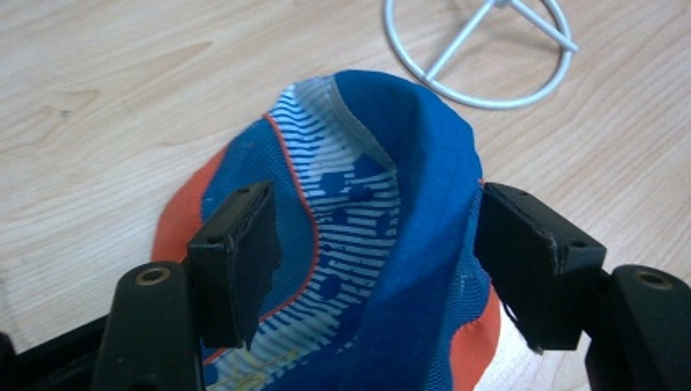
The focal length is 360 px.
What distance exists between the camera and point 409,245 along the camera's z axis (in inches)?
3.51

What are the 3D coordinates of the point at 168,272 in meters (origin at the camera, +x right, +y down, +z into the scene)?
(-0.034, 0.015, 0.068)

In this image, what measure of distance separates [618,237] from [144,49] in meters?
0.314

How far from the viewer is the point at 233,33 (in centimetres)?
23.0

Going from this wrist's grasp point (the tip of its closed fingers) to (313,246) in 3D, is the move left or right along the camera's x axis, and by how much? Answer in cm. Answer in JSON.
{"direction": "left", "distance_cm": 2.3}

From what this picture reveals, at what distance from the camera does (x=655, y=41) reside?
0.885ft

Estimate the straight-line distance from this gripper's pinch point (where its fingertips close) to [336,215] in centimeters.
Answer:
4.0

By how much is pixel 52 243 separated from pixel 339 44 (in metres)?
0.200

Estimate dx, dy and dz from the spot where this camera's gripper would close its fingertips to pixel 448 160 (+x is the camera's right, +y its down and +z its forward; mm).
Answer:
(19, -17, -16)

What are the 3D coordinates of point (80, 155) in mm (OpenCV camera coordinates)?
(-146, -22, 193)

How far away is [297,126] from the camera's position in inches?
6.42

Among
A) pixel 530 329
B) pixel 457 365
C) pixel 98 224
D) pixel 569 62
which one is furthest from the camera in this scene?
pixel 569 62

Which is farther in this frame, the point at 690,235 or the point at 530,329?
the point at 690,235

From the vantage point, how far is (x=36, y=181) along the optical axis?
18.6cm

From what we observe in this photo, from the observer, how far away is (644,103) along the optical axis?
0.249 meters

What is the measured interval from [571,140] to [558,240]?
199mm

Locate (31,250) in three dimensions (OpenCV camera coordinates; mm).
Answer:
(-157, 27, 175)

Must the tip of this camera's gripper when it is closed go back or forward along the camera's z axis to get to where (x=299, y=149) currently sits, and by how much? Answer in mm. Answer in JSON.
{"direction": "forward", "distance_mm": 43}

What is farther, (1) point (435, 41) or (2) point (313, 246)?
(1) point (435, 41)

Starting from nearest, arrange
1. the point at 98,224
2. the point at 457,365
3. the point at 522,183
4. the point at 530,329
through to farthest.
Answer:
the point at 530,329 → the point at 457,365 → the point at 98,224 → the point at 522,183

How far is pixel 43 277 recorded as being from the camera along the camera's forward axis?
17.2cm

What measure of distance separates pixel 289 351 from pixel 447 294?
0.068 m

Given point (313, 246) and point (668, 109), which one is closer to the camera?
point (313, 246)

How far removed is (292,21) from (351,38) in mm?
41

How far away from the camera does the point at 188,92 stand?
213 mm

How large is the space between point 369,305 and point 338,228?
0.066 metres

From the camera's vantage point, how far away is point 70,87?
20.5cm
